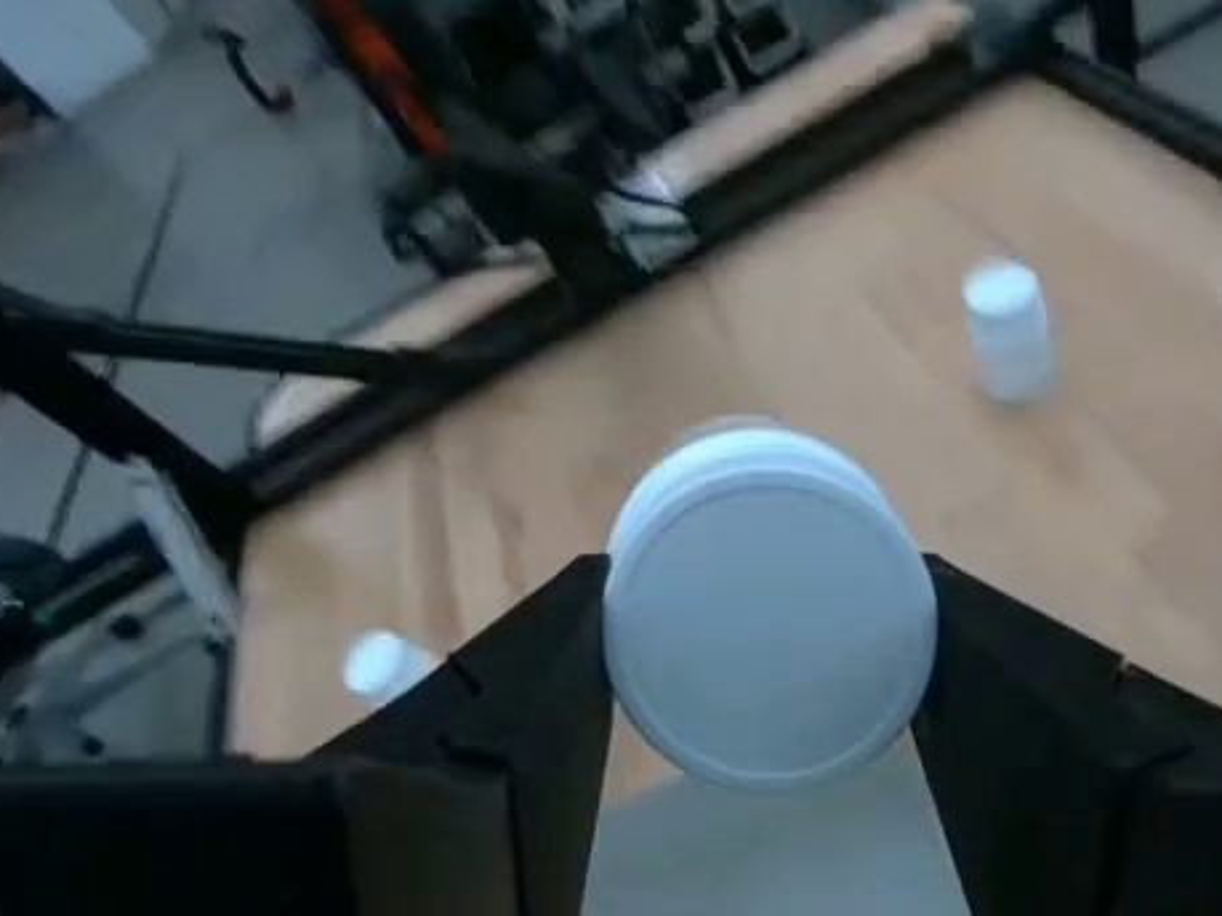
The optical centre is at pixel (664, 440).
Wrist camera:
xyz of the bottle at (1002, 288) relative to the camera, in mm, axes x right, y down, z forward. 170, -77, 435
